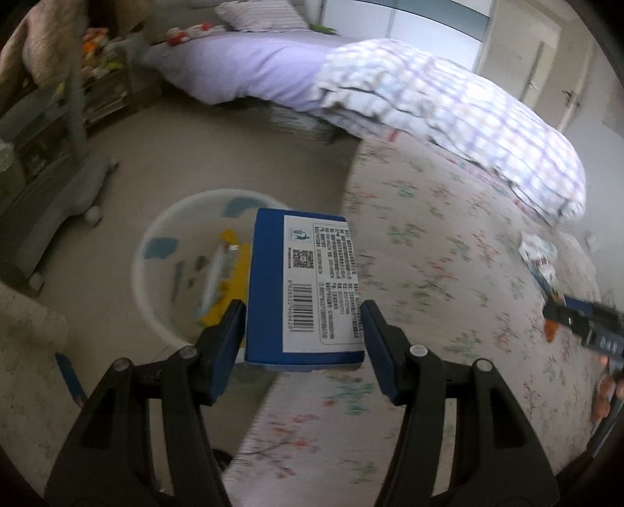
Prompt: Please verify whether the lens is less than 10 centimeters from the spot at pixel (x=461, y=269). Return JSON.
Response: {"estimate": false}

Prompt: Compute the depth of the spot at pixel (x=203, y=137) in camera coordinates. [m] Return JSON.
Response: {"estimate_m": 0.882}

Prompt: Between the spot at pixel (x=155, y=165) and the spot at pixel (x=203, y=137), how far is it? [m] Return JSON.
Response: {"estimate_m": 0.244}

